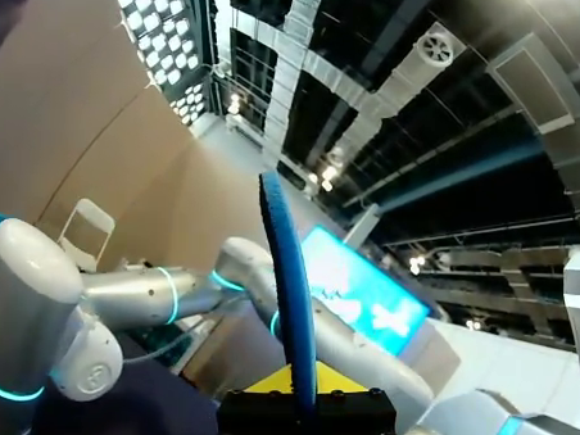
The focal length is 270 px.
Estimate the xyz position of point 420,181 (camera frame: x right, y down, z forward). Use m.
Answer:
(2.516, -0.773, 4.866)

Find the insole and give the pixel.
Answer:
[288, 279]

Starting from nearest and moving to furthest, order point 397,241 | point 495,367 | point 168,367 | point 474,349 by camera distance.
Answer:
point 168,367 → point 495,367 → point 474,349 → point 397,241

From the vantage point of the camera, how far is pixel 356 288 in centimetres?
177.8

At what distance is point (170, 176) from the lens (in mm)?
2453

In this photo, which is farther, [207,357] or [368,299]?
[207,357]

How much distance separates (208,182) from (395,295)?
187.6 cm

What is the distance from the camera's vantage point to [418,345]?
2078 millimetres

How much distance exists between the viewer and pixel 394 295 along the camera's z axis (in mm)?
1714

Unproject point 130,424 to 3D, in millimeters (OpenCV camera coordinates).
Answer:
(-423, 491, 444)

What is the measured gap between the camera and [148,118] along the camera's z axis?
2.168 meters

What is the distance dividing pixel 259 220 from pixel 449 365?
241.8cm

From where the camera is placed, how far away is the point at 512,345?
1.709 m

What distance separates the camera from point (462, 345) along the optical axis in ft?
7.821

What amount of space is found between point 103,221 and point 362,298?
2190mm

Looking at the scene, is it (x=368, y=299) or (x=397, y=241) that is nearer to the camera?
(x=368, y=299)

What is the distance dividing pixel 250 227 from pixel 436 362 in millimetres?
2226

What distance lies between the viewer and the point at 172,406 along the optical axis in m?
0.654
